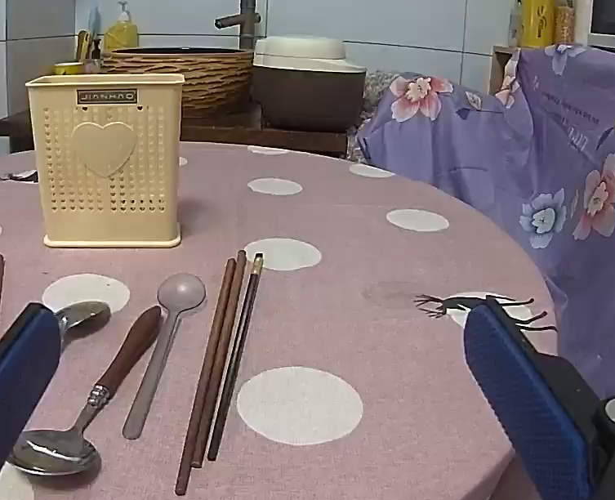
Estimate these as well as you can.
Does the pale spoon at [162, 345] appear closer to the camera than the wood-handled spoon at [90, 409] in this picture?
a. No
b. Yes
a. No
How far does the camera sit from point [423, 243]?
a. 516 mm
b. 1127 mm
a. 516 mm
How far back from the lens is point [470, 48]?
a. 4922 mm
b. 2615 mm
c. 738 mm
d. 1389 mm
d. 1389 mm
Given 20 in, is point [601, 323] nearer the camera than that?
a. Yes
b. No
b. No
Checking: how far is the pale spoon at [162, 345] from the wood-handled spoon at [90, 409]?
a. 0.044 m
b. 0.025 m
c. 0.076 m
c. 0.076 m
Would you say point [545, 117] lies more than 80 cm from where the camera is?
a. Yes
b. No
a. Yes
